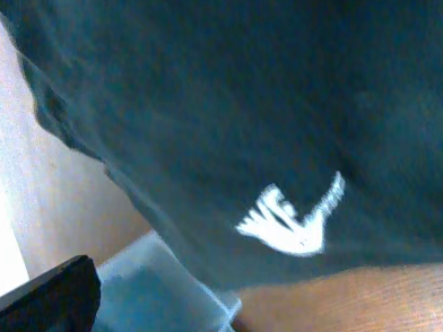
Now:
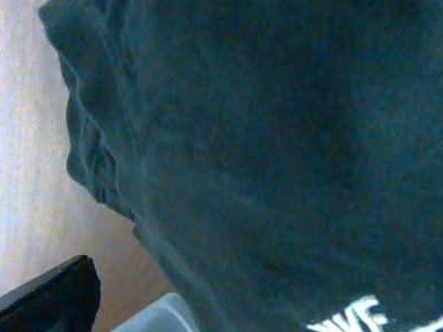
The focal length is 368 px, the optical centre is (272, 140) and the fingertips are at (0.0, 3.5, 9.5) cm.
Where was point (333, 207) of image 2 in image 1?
[226, 109]
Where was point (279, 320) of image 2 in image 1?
[213, 224]
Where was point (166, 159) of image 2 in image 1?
[97, 90]
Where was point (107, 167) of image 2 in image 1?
[64, 112]
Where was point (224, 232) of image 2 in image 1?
[152, 150]
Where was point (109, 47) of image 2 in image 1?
out of view
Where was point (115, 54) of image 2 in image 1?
out of view
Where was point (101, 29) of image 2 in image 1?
out of view
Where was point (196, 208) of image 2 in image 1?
[130, 133]
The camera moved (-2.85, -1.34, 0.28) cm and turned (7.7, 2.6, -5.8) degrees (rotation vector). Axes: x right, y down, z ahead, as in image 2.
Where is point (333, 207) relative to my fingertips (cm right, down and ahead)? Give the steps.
Same point in image 1: (226, 109)
Lens distortion: small
Corrected for the turn = (226, 109) rotated by (-7.7, -2.6, 5.8) degrees = (210, 153)
Shift in x = 210 − 333 = -123 px
Pixels from centre = 210 − 272 = -62 px
Depth = (focal length × move right − pixels from centre × move ahead) / shift = (368 × (-2.85) − (-62) × 0.28) / (-123) = (-1048.8 − (-17.36)) / (-123) = -1031.44 / (-123) = 8.4 cm
Right of the camera = (x − centre x) × depth / focal length = (333 − 272) × 8.4 / 368 = 1.4 cm
Down from the camera = (y − centre y) × depth / focal length = (207 − 140) × 8.4 / 368 = 1.5 cm
From the fingertips = (right, down, depth) − fingertips = (1.4, 1.5, 8.4) − (0.0, 3.5, 9.5) = (1.4, -2.0, -1.1) cm
Between the fingers? no
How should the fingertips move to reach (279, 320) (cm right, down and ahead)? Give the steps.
Same point in image 1: (213, 224)
Lens distortion: small
Corrected for the turn = (213, 224) rotated by (-7.7, -2.6, 5.8) degrees = (182, 271)
Shift in x = 182 − 279 = -97 px
Pixels from centre = 182 − 272 = -90 px
Depth = (focal length × move right − pixels from centre × move ahead) / shift = (368 × (-2.85) − (-90) × 0.28) / (-97) = (-1048.8 − (-25.2)) / (-97) = -1023.6 / (-97) = 10.6 cm
Right of the camera = (x − centre x) × depth / focal length = (279 − 272) × 10.6 / 368 = 0.2 cm
Down from the camera = (y − centre y) × depth / focal length = (320 − 140) × 10.6 / 368 = 5.2 cm
From the fingertips = (right, down, depth) − fingertips = (0.2, 5.2, 10.6) − (0.0, 3.5, 9.5) = (0.2, 1.7, 1.1) cm
Between the fingers? no
